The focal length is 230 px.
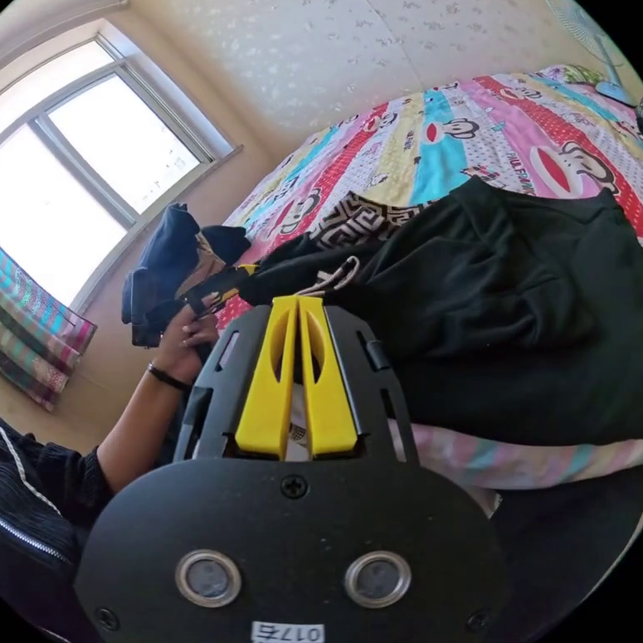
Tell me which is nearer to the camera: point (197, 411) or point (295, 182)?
point (197, 411)

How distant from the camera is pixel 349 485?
48 millimetres

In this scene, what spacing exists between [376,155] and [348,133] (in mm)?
560

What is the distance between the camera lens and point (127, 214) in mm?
981

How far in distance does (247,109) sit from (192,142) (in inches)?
19.59

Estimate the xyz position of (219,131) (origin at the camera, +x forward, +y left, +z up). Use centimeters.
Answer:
(121.4, 69.7, 136.4)

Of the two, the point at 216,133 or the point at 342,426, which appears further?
the point at 216,133

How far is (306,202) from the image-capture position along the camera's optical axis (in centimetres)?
57.4

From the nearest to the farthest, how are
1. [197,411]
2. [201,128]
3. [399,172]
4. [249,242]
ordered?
[197,411]
[399,172]
[249,242]
[201,128]

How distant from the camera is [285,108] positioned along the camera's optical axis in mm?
1206

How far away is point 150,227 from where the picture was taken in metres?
1.04

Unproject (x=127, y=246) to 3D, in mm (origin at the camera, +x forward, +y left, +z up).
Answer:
(955, 1067, 405)

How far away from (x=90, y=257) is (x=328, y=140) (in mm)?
1501

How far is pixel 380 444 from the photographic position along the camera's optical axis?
0.06 meters

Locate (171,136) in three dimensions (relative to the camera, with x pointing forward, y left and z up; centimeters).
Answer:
(112.0, 105.9, 134.9)

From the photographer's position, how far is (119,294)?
941 millimetres

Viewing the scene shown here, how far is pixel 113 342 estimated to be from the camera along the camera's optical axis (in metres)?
0.90

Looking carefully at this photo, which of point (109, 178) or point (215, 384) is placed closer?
point (215, 384)

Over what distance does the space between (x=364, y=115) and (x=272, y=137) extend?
2.637 feet

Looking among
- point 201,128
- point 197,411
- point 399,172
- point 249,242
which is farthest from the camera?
point 201,128

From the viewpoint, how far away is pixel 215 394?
6.8 cm

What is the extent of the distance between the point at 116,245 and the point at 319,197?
1223 mm

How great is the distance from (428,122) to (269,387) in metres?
0.85
